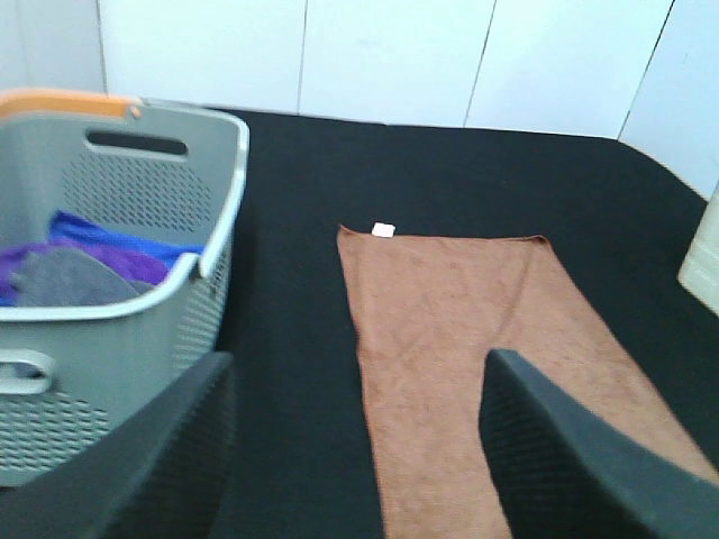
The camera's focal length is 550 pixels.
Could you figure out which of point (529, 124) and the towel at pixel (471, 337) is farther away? point (529, 124)
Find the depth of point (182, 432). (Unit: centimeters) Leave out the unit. 8.7
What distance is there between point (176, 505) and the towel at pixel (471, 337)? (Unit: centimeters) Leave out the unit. 57.5
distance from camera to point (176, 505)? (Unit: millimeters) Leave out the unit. 85
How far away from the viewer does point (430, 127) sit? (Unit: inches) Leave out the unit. 47.1
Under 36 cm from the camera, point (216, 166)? no
